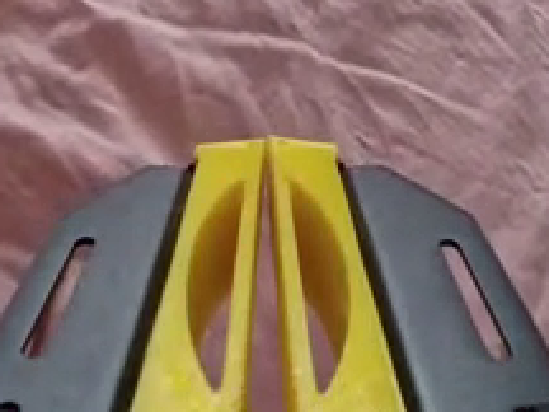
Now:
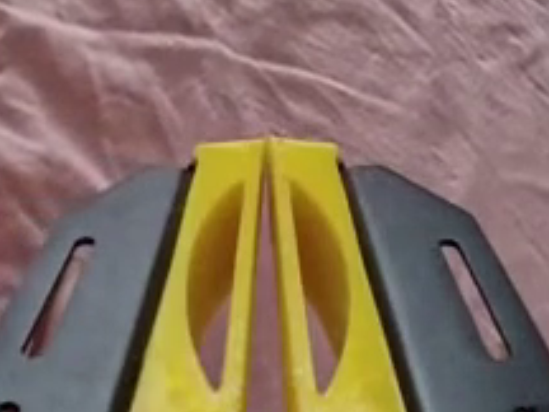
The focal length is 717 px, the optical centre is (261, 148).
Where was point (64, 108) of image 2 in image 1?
[148, 108]
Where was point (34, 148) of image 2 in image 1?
[116, 150]
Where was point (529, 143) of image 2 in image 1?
out of view
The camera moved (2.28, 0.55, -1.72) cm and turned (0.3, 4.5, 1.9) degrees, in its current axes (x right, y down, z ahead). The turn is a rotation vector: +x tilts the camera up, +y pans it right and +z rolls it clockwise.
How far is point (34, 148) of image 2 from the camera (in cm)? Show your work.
In image 1: (116, 150)
Lens distortion: too large to triangulate
Depth ≈ 46.3 cm
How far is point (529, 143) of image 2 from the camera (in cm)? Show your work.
In image 1: out of view, so can't triangulate
Depth ≈ 76.6 cm
